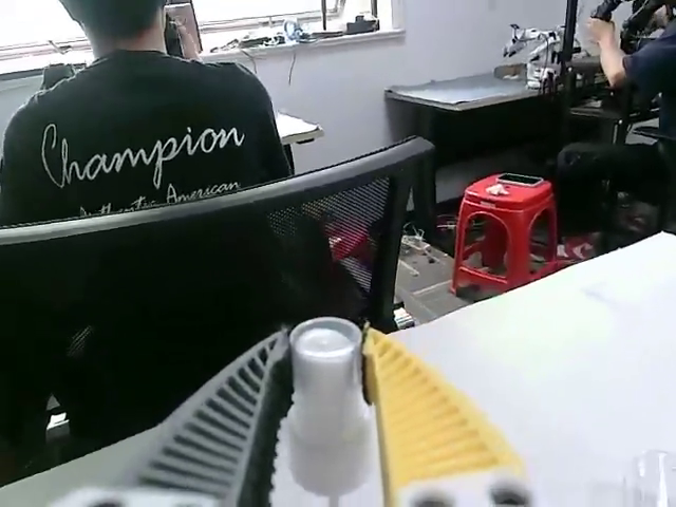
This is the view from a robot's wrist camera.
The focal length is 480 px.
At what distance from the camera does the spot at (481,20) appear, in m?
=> Roughly 2.149 m from the viewpoint.
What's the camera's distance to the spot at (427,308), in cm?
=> Approximately 173.6 cm.
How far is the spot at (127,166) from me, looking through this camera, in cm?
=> It's roughly 69.6 cm from the lens.
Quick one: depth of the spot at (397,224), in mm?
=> Looks like 558 mm.
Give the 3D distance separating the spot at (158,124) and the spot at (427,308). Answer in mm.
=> ~1247 mm
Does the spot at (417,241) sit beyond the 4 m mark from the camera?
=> no
